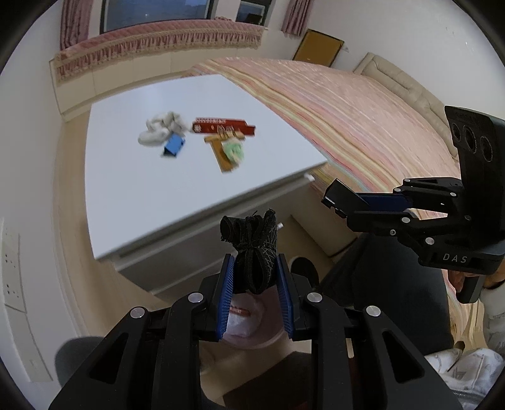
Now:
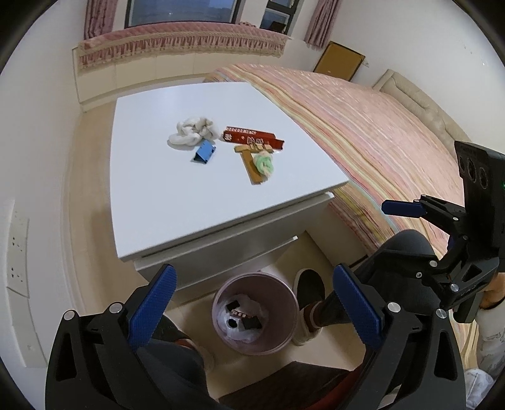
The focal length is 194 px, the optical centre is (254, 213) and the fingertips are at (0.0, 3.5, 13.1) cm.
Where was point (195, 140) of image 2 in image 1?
[164, 135]
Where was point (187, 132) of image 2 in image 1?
[156, 128]
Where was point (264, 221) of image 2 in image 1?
[240, 209]
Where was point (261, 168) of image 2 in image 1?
[230, 155]
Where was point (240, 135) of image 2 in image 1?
[209, 125]
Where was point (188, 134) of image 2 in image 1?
[156, 130]
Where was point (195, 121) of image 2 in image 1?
[163, 116]
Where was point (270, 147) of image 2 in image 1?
[241, 133]
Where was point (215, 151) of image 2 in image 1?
[185, 144]
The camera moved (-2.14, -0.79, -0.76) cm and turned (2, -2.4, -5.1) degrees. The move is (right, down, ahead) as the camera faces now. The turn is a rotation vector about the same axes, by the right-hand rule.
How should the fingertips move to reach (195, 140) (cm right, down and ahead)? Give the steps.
Same point in image 1: (164, 135)
Lens distortion: too large to triangulate
Depth ≈ 24.1 cm
Right of the camera ≈ -8.1 cm
Down from the camera ≈ -9.8 cm
Offset = (right, down, depth) - fingertips = (-8.1, -9.8, 24.1) - (0.0, 3.5, 13.1) = (-8.1, -13.3, 11.0) cm
Between the fingers? no
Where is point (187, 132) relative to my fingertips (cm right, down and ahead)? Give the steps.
Same point in image 1: (156, 128)
Lens distortion: too large to triangulate
Depth ≈ 23.7 cm
Right of the camera ≈ -9.1 cm
Down from the camera ≈ -11.0 cm
Offset = (right, down, depth) - fingertips = (-9.1, -11.0, 23.7) - (0.0, 3.5, 13.1) = (-9.1, -14.5, 10.6) cm
Between the fingers? no
